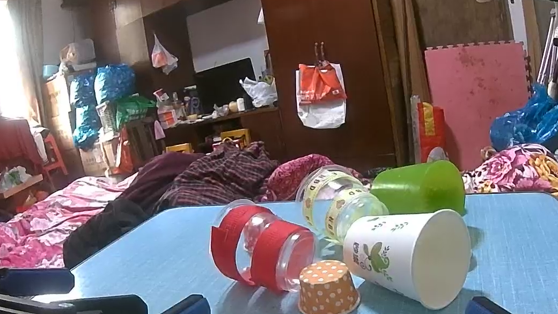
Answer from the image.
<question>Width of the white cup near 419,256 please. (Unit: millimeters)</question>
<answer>~57 millimetres</answer>
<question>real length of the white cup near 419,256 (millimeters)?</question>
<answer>~92 millimetres</answer>
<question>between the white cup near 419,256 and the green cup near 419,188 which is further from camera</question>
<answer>the green cup</answer>
